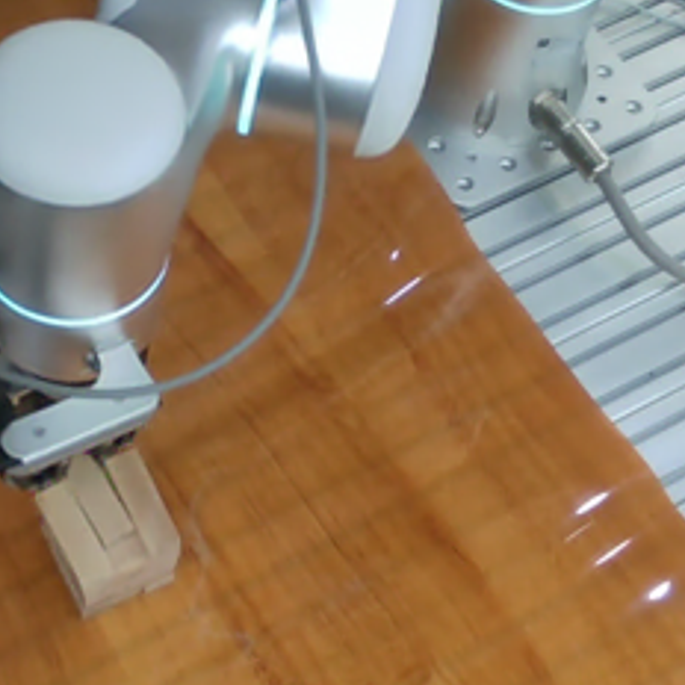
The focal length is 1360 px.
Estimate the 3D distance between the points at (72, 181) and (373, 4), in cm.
18.3
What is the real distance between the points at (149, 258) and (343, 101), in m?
0.121
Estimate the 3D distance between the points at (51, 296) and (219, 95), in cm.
12.2
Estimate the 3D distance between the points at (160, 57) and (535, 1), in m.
0.610
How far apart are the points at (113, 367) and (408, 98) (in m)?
0.207
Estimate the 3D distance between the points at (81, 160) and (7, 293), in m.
0.134
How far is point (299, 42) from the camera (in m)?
0.640
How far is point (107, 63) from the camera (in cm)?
54.3
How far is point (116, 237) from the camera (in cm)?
59.5
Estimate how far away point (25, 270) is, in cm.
62.1
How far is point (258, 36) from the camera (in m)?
0.636
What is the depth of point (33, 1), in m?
0.556
